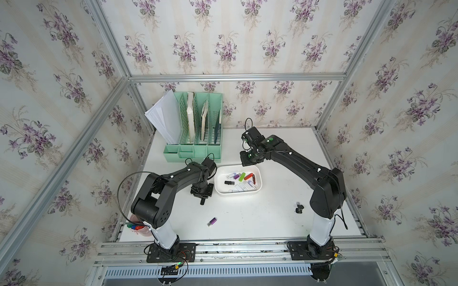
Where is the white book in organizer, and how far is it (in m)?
(191, 124), 1.011 m
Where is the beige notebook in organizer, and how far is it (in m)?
(203, 123), 1.034 m
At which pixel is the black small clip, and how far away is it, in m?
(298, 210), 0.861 m
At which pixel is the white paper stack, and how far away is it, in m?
(169, 124), 0.994 m
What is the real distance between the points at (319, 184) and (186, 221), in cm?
62.7
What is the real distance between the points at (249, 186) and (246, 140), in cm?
34.4
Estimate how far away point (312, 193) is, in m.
0.504
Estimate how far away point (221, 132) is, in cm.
108.2
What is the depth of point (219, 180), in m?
0.963
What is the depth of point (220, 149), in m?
1.016
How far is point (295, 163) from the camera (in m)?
0.546
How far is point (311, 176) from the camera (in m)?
0.503
